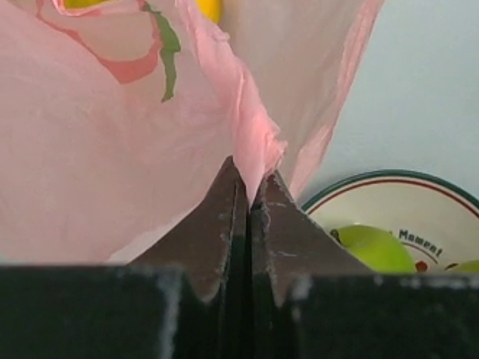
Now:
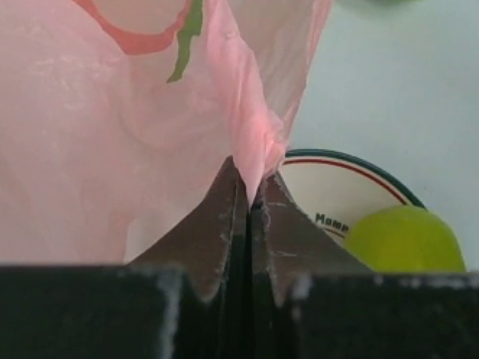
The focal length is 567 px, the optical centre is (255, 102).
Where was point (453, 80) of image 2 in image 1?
out of view
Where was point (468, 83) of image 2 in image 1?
out of view
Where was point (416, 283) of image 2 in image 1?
on the gripper
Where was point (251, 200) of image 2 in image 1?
on the gripper
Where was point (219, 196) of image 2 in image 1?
on the gripper
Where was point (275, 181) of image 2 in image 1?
on the gripper
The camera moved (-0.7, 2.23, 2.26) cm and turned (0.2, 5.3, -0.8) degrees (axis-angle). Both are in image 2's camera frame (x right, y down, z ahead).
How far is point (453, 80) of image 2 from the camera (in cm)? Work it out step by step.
In image 1: out of view, so can't triangulate
Depth ≈ 42.7 cm
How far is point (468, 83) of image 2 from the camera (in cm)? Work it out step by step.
In image 1: out of view, so can't triangulate
Depth ≈ 43.0 cm
